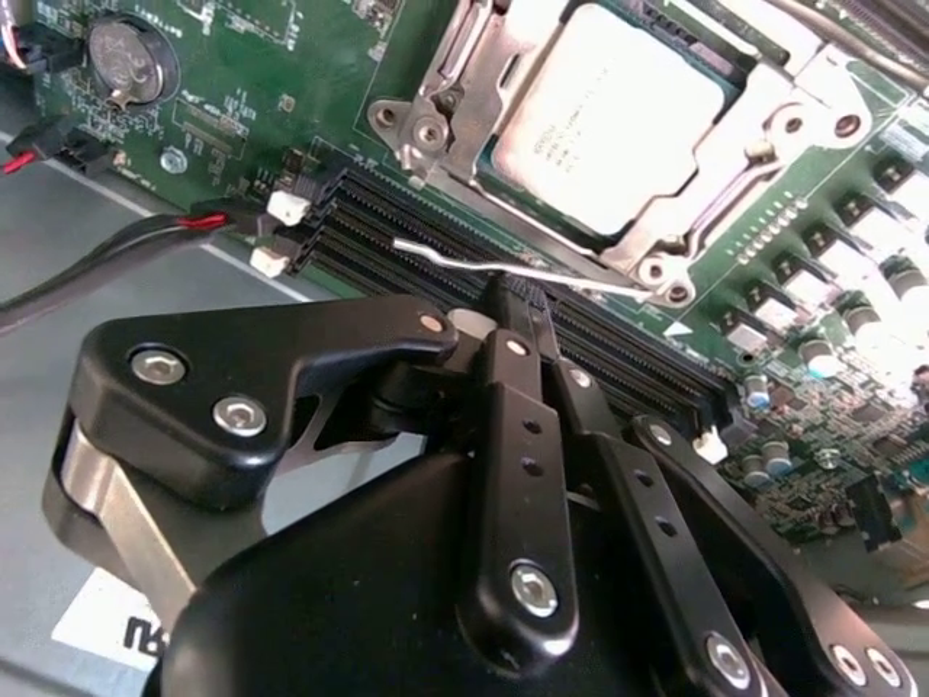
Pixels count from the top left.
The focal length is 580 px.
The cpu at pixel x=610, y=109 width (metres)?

Best guess: 0.043 metres.

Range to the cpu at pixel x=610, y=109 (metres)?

About 0.129 metres from the camera.

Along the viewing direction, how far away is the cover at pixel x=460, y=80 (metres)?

0.134 metres, roughly.

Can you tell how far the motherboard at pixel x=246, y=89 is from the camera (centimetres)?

Roughly 15.2 centimetres.

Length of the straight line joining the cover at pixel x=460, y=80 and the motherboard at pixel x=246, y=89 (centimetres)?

Close to 6.1 centimetres.

